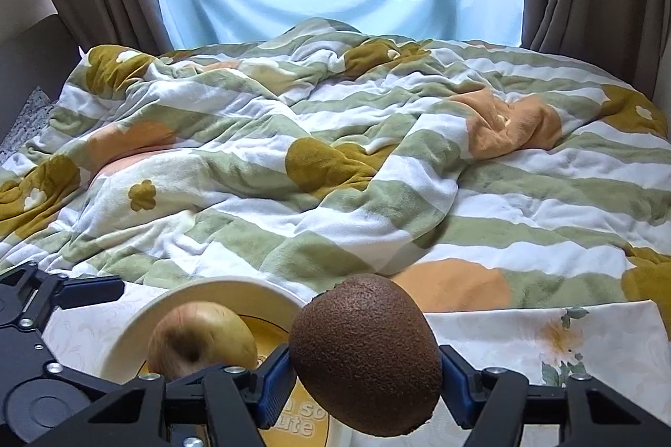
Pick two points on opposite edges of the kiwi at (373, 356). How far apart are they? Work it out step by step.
Real span ≈ 4.2 cm
Edge pixels: (312, 396), (427, 323)
Span in pixels = √((427 − 312)² + (396 − 323)²) = 136 px
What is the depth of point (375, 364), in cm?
10.7
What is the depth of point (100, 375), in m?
0.23
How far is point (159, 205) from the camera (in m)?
0.64
